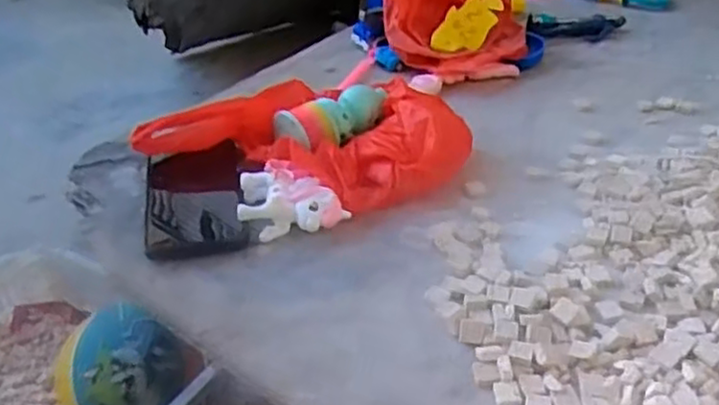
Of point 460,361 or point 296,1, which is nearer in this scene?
point 460,361

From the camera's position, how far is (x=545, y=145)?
2.199 ft

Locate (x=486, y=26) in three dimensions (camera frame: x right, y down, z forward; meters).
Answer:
(0.143, -0.198, 0.809)

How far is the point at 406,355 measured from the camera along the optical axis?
476 mm

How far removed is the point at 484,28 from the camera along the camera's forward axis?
2.654ft

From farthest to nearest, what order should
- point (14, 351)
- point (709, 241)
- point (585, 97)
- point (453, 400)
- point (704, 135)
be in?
point (14, 351) > point (585, 97) > point (704, 135) > point (709, 241) > point (453, 400)

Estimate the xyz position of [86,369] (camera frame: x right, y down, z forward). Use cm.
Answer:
(-31.3, 19.1, 82.5)

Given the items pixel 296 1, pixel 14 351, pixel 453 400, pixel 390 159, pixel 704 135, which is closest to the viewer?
pixel 453 400

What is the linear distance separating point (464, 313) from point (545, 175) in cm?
19.1

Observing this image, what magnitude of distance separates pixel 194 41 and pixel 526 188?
1.31 m

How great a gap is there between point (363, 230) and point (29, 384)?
0.61 metres

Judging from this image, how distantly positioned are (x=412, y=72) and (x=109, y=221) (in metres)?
0.37

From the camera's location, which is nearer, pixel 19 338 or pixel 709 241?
pixel 709 241

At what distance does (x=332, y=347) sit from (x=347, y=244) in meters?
0.10

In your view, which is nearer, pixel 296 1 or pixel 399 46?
pixel 399 46

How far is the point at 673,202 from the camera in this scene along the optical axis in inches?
22.40

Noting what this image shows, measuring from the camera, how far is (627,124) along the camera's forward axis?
700 millimetres

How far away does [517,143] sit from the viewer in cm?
67.7

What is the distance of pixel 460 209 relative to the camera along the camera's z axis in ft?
1.95

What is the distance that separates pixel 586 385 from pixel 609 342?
0.126 feet

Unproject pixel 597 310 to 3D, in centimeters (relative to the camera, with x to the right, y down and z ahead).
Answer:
(16.4, 7.4, 49.4)

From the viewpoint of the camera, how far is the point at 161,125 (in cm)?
62.6

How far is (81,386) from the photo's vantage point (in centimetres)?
82.8
